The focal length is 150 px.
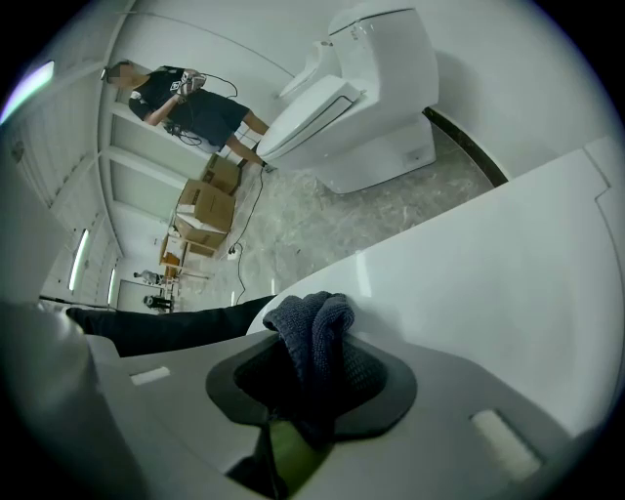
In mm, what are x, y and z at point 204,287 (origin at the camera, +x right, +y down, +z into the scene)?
(-1505, 481, 1772)

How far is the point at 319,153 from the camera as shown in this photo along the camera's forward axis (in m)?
0.49

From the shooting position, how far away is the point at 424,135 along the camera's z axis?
411mm

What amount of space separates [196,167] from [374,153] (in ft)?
10.12

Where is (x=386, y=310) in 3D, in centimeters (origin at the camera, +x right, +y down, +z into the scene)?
(5.7, 4.4, 10.3)

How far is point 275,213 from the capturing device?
112.7cm

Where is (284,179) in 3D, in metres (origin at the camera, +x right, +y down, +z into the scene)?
(-0.240, -0.651, 1.201)

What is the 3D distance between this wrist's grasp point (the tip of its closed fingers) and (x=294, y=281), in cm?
73.3

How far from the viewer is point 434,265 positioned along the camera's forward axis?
8.8cm

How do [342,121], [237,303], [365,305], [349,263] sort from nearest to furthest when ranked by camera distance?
[365,305] → [349,263] → [342,121] → [237,303]

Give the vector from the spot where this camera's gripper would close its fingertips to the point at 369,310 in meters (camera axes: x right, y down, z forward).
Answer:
(0.054, -0.007, 0.004)

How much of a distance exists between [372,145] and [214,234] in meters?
1.78

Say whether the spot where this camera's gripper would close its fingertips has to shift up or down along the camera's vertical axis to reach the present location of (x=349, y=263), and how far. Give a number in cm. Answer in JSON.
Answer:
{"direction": "up", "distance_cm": 4.4}

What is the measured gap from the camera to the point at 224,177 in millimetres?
1766

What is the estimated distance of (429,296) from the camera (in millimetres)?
86

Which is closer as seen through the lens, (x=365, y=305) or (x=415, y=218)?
(x=365, y=305)

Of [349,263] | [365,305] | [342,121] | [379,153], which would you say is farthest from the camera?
[379,153]

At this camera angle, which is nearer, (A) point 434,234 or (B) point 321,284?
(A) point 434,234

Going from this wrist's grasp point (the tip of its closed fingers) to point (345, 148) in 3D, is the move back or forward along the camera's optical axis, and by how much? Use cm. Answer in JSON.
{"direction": "forward", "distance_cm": 38.3}

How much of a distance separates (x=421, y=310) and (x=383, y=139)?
63.1 centimetres

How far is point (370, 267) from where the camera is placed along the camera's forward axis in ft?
0.40

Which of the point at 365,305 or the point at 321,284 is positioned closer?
the point at 365,305

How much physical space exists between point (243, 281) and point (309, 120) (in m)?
1.17

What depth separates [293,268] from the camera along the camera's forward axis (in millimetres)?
857

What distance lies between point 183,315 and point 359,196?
0.84 metres

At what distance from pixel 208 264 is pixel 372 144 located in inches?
89.73

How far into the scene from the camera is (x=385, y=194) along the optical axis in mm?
630
